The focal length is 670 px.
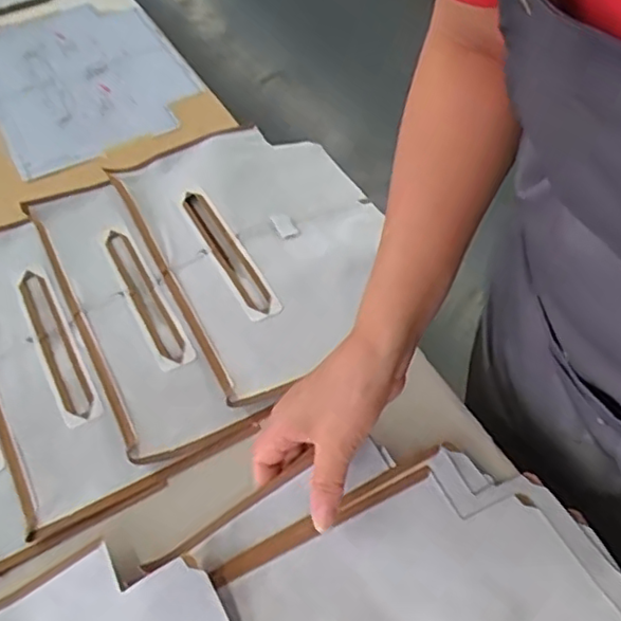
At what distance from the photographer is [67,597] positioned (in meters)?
0.45

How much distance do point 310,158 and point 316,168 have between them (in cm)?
2.0

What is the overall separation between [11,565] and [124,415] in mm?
129

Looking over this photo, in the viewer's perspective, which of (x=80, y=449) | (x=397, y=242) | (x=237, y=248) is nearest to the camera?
(x=397, y=242)

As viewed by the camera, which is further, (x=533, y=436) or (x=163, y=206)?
(x=163, y=206)

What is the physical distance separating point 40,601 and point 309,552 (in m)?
0.18

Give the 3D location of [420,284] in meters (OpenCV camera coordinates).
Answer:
(0.071, -0.017, 0.430)

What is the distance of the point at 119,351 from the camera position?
0.57 meters

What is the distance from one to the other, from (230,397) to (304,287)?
5.38 inches

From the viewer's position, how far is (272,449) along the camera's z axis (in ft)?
1.51

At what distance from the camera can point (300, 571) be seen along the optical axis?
17.79 inches

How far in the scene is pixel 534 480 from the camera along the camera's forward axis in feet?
1.62

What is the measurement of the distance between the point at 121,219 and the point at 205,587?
0.40 metres

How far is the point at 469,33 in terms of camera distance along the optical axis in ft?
1.41

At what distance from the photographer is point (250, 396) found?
542mm

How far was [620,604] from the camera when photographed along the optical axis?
436 millimetres

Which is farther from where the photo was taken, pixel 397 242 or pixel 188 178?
pixel 188 178

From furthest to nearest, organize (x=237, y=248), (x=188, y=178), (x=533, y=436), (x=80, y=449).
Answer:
(x=188, y=178) > (x=237, y=248) > (x=533, y=436) > (x=80, y=449)

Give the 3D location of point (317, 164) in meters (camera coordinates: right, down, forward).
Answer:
(0.008, -0.160, 0.736)

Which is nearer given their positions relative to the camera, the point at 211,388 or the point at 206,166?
the point at 211,388

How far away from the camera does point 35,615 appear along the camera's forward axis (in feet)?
1.48

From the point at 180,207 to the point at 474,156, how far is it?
354 millimetres

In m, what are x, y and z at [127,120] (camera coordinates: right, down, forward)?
(-0.229, -0.238, 0.840)
